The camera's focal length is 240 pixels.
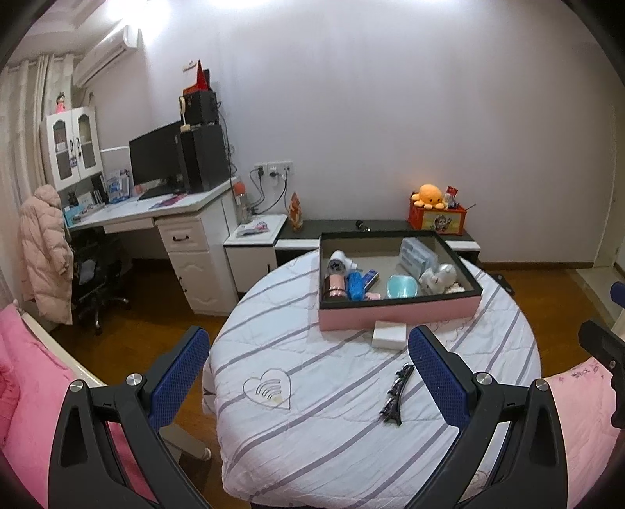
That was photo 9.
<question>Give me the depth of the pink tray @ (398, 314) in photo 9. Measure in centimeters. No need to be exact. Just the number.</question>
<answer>35</answer>
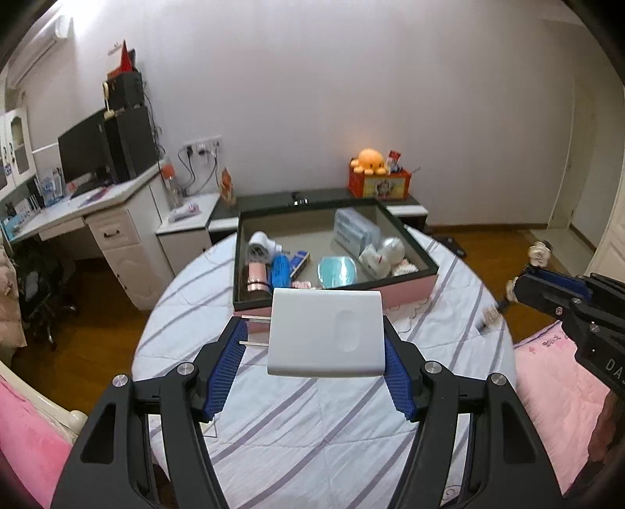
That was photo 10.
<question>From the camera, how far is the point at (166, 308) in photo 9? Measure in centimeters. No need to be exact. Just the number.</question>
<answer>149</answer>
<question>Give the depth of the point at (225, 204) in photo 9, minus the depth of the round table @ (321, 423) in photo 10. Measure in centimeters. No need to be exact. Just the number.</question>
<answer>113</answer>
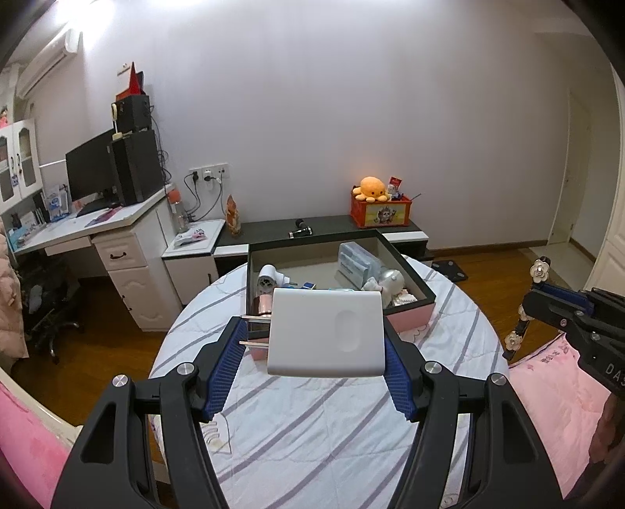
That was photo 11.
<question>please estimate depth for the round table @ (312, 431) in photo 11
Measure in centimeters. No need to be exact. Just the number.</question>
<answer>22</answer>
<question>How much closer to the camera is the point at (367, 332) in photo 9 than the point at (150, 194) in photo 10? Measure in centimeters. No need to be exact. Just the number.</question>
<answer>67</answer>
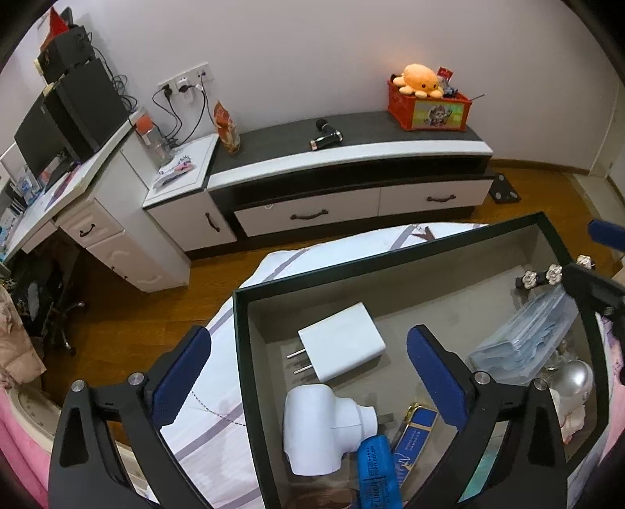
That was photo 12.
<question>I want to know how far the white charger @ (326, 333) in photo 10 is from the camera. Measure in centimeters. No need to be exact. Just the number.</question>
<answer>10</answer>
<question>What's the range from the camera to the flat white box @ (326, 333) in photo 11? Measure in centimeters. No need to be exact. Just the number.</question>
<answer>10</answer>
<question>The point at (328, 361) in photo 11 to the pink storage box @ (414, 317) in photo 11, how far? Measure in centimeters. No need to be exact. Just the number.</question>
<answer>29</answer>
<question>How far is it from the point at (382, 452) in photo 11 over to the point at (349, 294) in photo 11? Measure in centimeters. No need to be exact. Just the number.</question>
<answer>22</answer>
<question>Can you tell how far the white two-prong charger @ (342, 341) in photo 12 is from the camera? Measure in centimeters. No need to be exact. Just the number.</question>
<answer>15</answer>
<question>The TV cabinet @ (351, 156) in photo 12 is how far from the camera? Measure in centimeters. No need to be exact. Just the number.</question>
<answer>76</answer>
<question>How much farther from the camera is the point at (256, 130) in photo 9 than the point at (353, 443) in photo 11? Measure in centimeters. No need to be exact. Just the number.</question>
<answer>111</answer>
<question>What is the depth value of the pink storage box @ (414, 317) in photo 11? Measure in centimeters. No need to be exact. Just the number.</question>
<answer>33</answer>
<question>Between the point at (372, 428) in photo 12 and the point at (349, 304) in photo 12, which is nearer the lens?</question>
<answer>point at (372, 428) in photo 12</answer>
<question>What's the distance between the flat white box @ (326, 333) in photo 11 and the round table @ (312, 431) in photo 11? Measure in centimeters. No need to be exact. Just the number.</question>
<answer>21</answer>
